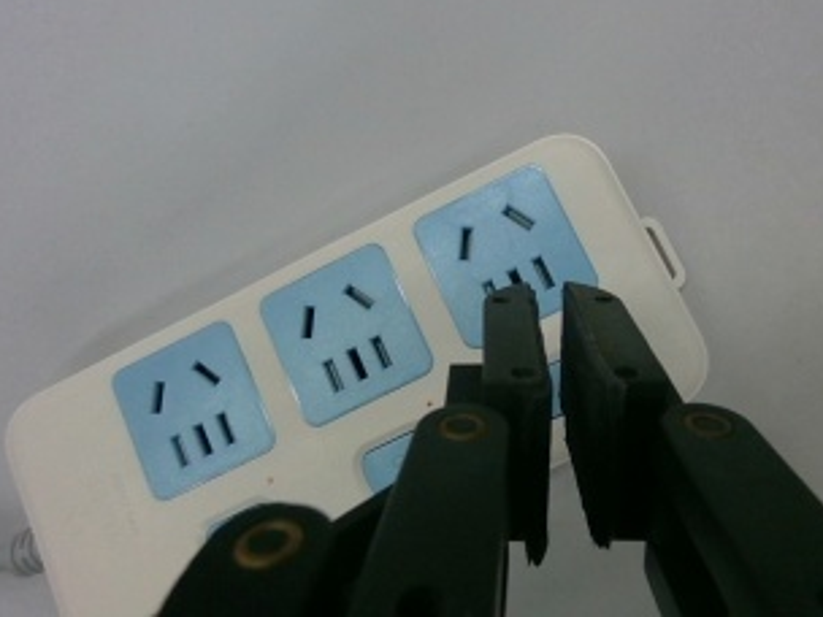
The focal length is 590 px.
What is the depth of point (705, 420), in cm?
7.1
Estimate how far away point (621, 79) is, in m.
0.17
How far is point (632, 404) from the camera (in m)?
0.07
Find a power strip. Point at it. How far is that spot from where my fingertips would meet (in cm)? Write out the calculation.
Where the fingertips would meet: at (551, 331), depth ≈ 11.4 cm
Power strip: at (258, 407), depth ≈ 14.0 cm
Forward = object depth - fingertip depth = 14.0 - 11.4 = 2.6 cm
Right of the fingertips ≈ -6.8 cm
Down from the fingertips ≈ 2.0 cm
Straight-line distance = √(forward² + right² + down²) = √(2.6² + (-6.8)² + 2.0²) = 7.5 cm
